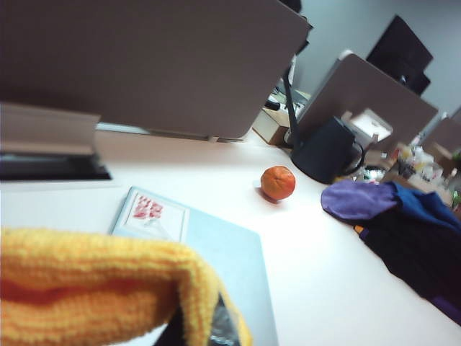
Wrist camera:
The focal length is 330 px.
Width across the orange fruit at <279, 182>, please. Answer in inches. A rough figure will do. 3 inches.
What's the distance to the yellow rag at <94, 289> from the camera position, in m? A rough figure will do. 0.09 meters.
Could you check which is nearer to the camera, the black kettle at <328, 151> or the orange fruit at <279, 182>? The orange fruit.
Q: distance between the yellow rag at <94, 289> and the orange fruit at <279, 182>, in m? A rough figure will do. 0.64 meters.
